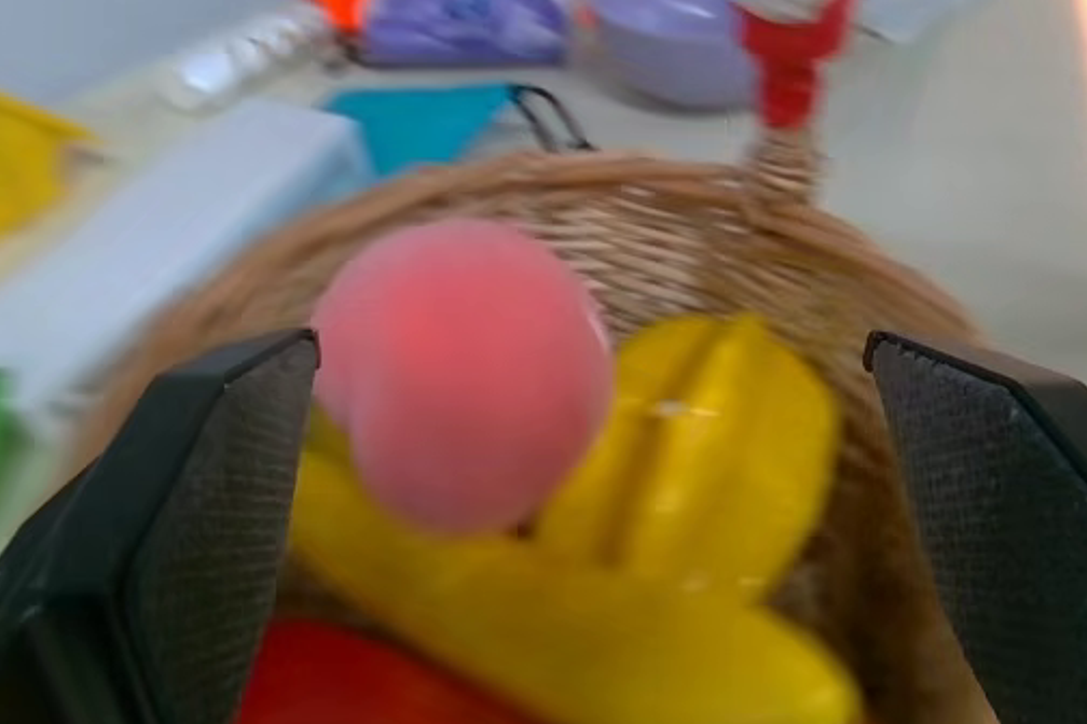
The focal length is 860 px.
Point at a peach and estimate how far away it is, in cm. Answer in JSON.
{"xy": [458, 373], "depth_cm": 17.1}
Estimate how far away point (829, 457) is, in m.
0.21
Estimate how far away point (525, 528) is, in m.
0.21
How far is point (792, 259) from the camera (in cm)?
22.1
